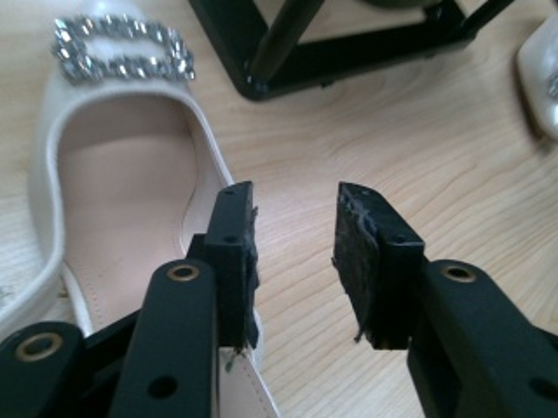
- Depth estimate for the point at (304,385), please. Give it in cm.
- 18.9 cm.
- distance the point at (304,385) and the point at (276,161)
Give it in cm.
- 12.4 cm.
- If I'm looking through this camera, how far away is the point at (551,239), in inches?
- 12.9 in.
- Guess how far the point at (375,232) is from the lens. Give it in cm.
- 8.3 cm.
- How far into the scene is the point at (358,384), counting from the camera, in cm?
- 20.3 cm.
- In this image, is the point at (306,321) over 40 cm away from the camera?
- No.
